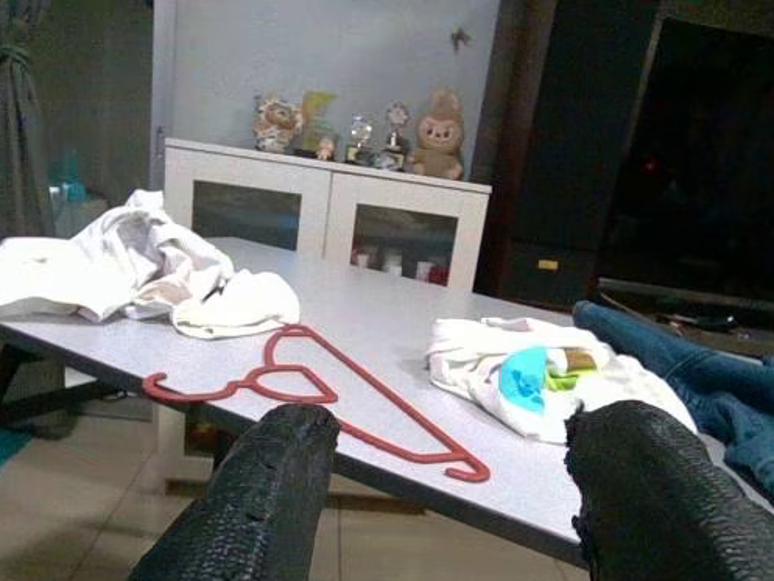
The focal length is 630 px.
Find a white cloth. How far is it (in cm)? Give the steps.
Location: (469, 351)
Endpoints: (427, 356), (686, 411)
Apparent size = √((686 - 427)² + (411 - 356)²) = 265 px
True size ≈ 23.6 cm
Depth = focal length × true size / apparent size = 630 × 23.6 / 265 = 56.1 cm
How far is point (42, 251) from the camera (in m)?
0.783
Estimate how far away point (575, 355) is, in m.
0.591
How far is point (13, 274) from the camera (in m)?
0.653
